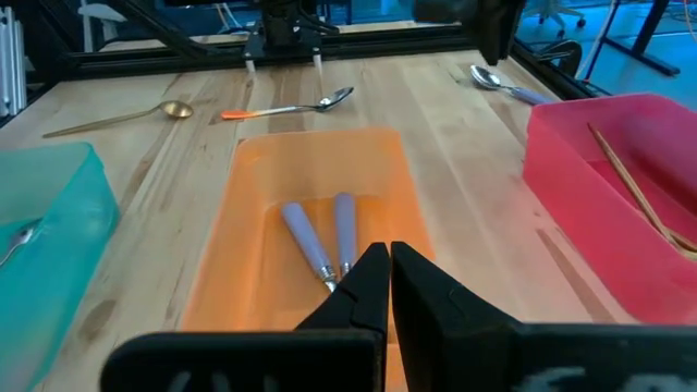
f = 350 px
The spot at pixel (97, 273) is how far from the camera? 27.3 cm
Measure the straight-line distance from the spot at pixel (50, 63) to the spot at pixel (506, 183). 67.6 cm
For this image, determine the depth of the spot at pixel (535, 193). 32.1 cm
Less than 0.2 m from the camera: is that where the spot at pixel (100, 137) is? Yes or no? No
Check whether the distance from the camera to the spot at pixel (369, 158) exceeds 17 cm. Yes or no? Yes
